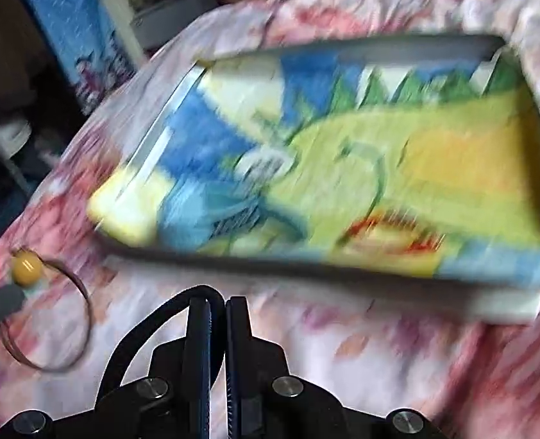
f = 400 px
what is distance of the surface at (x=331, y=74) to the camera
Approx. 37.3 centimetres.
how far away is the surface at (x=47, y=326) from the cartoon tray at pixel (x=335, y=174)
Approx. 25.7 centimetres.
